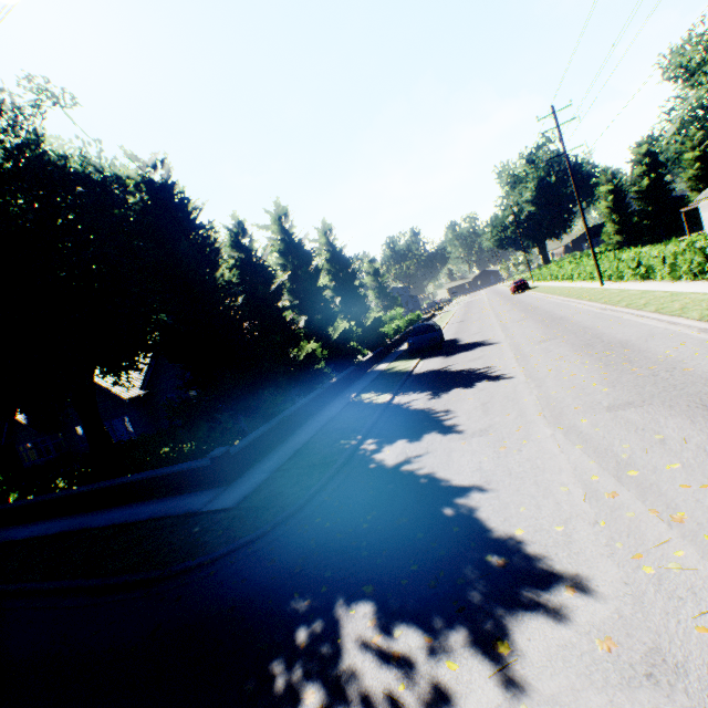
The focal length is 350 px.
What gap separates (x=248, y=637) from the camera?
4.06m

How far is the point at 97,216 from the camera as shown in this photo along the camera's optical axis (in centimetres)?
1333

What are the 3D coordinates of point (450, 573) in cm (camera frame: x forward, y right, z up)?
(398, 109, -247)

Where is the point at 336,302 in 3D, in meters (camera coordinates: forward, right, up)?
(21.36, -1.03, 3.10)

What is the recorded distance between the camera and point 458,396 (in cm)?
1048

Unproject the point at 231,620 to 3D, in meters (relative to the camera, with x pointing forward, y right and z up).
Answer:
(4.43, -1.53, -3.33)

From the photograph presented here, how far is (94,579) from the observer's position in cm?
661

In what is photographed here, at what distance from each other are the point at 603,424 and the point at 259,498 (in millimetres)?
6852

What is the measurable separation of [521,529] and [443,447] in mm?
3103

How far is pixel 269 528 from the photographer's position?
20.5 ft

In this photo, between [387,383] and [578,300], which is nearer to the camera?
[387,383]

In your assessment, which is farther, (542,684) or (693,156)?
(693,156)

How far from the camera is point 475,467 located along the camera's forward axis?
6.12 m

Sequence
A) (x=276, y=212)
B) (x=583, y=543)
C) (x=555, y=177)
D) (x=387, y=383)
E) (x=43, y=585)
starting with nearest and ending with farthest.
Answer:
(x=583, y=543) → (x=43, y=585) → (x=387, y=383) → (x=276, y=212) → (x=555, y=177)

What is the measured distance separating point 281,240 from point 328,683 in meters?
18.3

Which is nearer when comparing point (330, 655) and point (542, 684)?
point (542, 684)

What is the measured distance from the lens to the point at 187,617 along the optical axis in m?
4.76

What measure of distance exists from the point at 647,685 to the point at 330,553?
11.8ft

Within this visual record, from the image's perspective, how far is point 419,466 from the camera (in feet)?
22.6

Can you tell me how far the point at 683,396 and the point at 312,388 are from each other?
12228 mm

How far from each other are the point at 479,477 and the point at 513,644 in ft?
9.43

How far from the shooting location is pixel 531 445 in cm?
621

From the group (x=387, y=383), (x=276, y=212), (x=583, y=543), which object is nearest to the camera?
(x=583, y=543)
